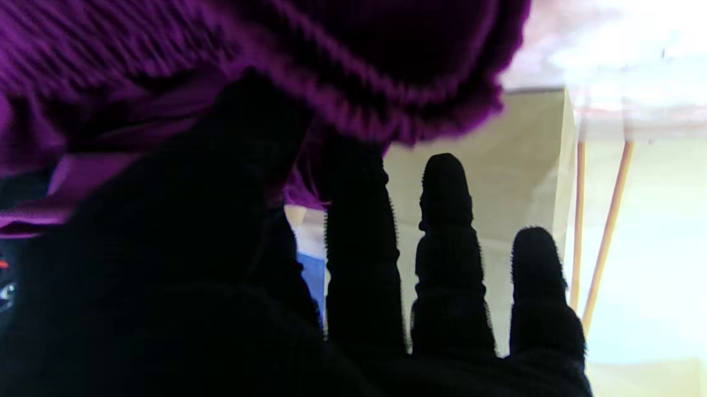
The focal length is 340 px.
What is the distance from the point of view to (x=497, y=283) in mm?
243

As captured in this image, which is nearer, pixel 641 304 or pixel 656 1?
pixel 656 1

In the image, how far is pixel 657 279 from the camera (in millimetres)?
499

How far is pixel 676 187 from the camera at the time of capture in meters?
0.49

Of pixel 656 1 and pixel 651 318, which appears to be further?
pixel 651 318

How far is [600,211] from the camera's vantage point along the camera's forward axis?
0.55 meters

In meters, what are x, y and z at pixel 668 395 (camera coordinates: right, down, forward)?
(0.463, 0.290, 0.472)

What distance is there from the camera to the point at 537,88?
23.4 centimetres

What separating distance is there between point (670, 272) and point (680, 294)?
0.112 ft

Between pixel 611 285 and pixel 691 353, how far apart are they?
0.13m

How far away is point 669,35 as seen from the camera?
146mm

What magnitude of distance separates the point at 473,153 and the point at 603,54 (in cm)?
10.0

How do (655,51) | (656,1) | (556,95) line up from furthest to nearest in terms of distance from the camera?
(556,95) > (655,51) > (656,1)

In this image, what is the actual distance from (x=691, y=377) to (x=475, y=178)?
1.717 ft

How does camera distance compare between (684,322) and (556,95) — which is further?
(684,322)

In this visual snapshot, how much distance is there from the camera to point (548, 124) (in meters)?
0.23

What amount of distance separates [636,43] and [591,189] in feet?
1.58

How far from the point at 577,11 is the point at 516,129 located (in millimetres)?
112

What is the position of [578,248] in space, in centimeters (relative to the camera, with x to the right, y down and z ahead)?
(38.4, 8.6, 56.2)

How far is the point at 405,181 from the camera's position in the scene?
28.8cm

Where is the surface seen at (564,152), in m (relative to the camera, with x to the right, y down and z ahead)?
(0.149, -0.033, 0.233)

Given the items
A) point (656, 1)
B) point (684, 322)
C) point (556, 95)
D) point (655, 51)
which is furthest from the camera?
point (684, 322)

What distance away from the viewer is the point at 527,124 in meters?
0.23
